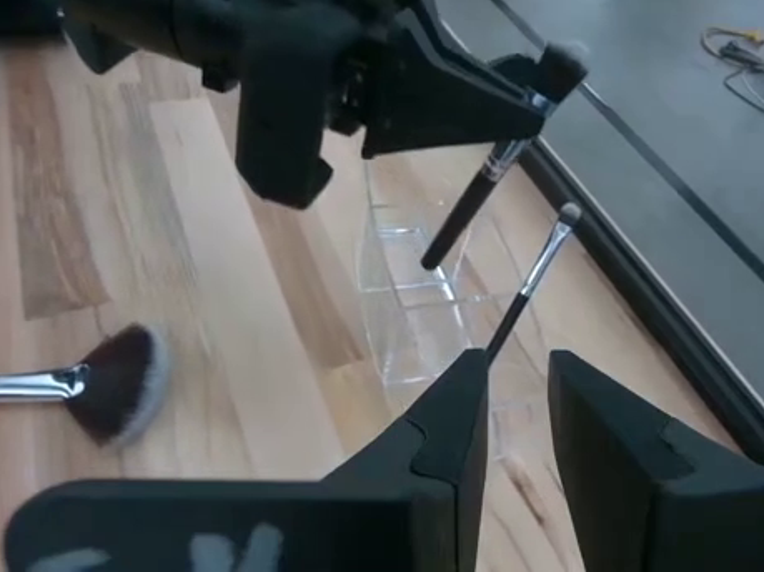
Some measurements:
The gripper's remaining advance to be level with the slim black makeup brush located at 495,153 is 14 cm.
